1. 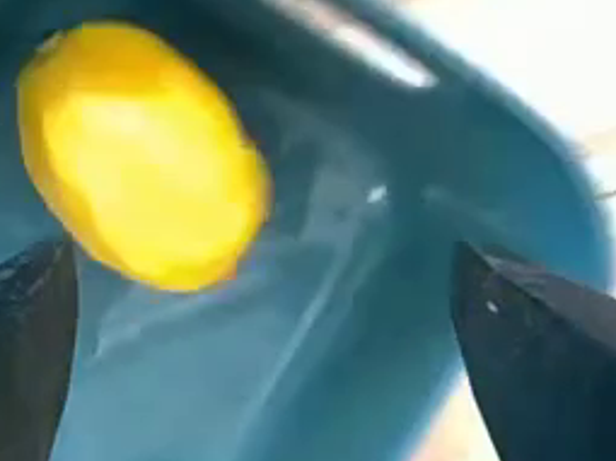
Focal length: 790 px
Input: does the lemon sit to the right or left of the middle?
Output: left
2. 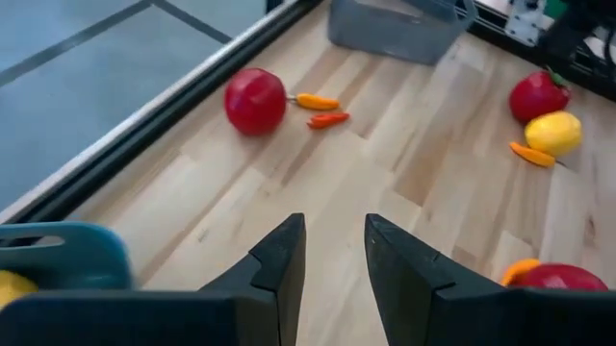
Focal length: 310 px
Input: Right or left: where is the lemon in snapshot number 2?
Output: right
